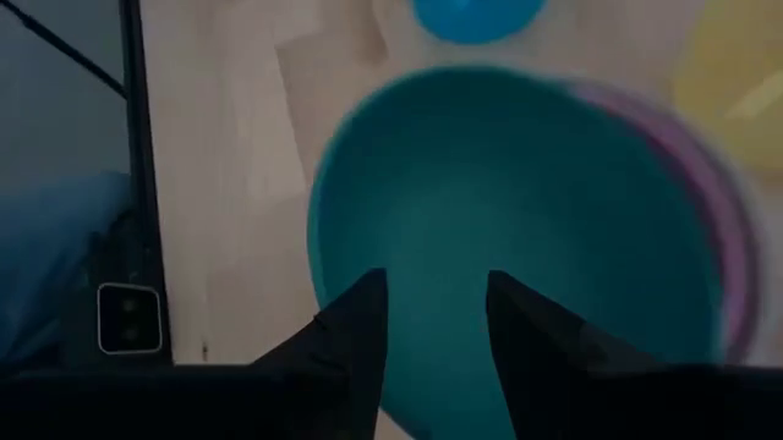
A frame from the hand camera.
Q1. how far from the teal bowl seen at [482, 177] are the gripper tips right now
I need it in centimetres. Reply in plain English.
A1. I'd put it at 9.0 centimetres.

